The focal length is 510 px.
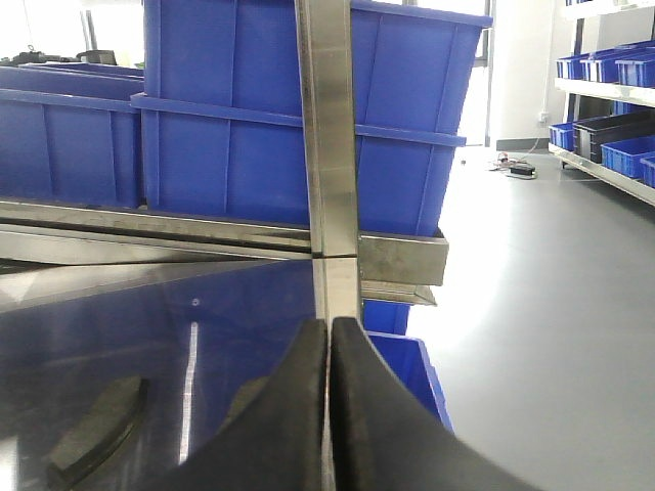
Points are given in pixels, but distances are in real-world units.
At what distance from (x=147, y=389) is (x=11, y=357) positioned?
160 mm

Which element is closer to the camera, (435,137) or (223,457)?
(223,457)

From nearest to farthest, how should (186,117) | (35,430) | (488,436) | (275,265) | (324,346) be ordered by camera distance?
(324,346) → (35,430) → (275,265) → (186,117) → (488,436)

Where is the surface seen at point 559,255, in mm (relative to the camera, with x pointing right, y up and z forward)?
(1306, -140, 2848)

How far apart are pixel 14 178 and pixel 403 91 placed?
596 millimetres

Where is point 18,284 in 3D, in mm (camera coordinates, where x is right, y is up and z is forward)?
(-383, -68, 634)

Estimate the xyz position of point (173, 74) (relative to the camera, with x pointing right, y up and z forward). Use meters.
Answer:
(-0.207, 0.212, 0.686)

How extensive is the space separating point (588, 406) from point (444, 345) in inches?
22.06

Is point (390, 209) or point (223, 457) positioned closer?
point (223, 457)

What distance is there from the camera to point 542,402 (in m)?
1.736

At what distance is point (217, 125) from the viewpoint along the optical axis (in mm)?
704

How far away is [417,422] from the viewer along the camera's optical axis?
0.241 feet

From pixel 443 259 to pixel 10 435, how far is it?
547 millimetres

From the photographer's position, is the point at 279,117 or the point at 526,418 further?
the point at 526,418

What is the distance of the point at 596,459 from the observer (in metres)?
1.490

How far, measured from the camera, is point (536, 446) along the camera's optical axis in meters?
1.556

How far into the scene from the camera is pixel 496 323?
222.4 centimetres

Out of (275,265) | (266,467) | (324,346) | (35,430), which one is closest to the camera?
(266,467)

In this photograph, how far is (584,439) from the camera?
61.80 inches

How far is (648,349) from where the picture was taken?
198.8 centimetres

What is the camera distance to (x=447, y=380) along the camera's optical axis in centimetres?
186.8

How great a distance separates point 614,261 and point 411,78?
253.3 centimetres

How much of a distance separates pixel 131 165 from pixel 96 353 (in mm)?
375
